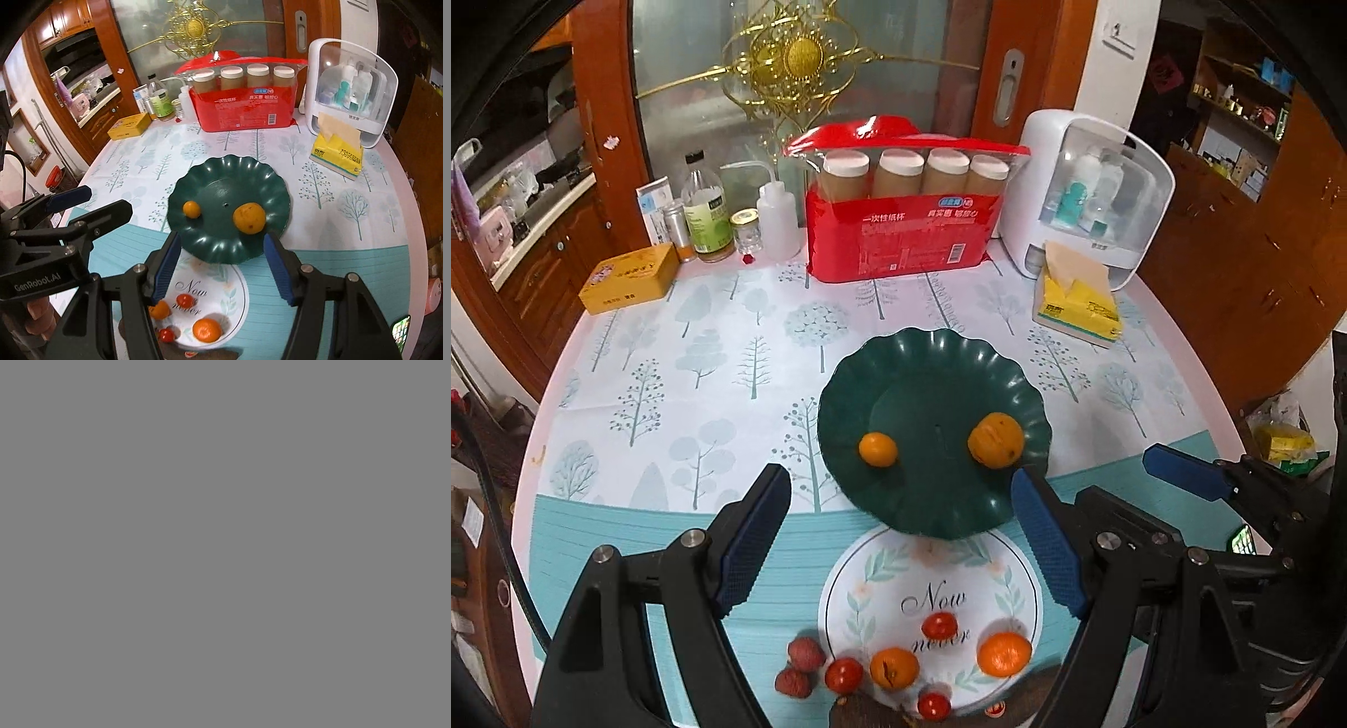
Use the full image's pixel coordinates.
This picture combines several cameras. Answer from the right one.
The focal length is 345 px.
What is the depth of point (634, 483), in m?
0.280
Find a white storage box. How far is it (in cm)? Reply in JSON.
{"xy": [1095, 197], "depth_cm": 45.2}
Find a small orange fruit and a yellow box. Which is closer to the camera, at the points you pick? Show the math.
Small orange fruit: at (878, 450), depth ≈ 30.5 cm
Yellow box: at (630, 277), depth ≈ 40.5 cm
Compare the depths: 30.5 < 40.5
Closer: small orange fruit
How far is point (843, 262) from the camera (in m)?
0.447
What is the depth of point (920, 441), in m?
0.341
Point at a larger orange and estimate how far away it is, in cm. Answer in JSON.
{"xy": [996, 440], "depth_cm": 30.0}
